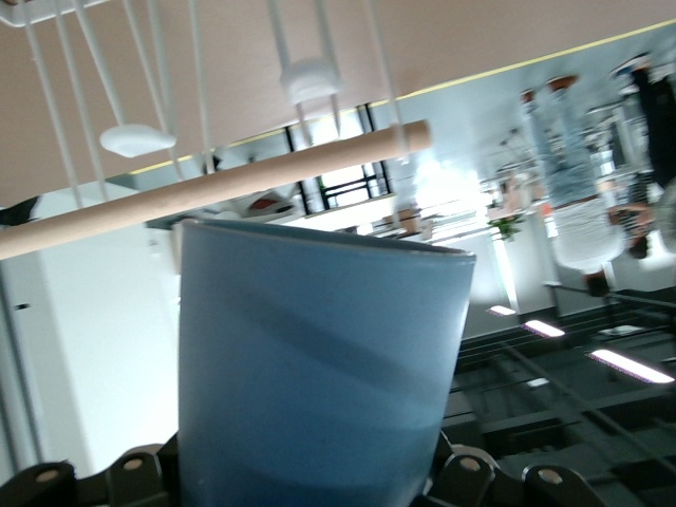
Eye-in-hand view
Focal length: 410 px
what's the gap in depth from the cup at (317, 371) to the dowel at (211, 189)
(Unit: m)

0.110 m behind.

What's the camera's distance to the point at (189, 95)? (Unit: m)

It's 0.456 m away.

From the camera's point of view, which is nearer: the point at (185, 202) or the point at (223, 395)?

The point at (223, 395) is closer to the camera.

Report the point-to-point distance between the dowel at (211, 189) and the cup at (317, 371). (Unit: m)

That's roughly 0.134 m.

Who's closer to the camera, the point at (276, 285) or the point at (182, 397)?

That's the point at (276, 285).

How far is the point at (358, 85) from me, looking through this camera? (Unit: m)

It's 0.534 m away.

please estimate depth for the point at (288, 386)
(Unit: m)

The camera is 0.080 m from the point at (288, 386).

